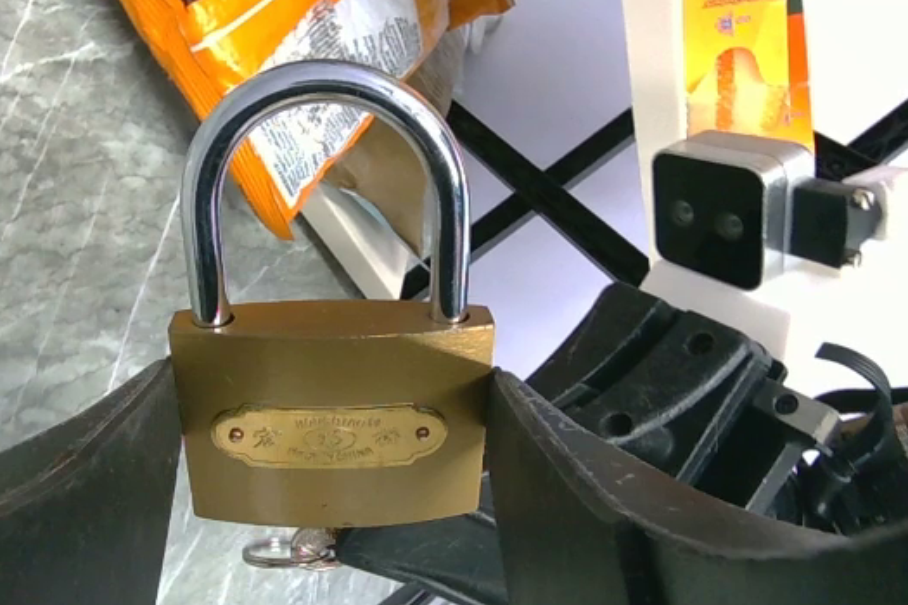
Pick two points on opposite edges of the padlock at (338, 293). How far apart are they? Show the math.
Actual span ≈ 5.4 cm
Opposite edges: (191, 293), (466, 293)
Apparent span = 466 - 191 = 275 px
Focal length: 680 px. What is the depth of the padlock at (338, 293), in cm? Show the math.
Distance = focal length × actual span / apparent span = 680 × 5.4 / 275 = 13.4 cm
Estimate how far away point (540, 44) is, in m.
0.740
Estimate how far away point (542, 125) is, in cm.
71.1
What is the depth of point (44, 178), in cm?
27.7
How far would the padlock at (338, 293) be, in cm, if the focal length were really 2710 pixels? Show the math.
Distance = focal length × actual span / apparent span = 2710 × 5.4 / 275 = 53.2 cm
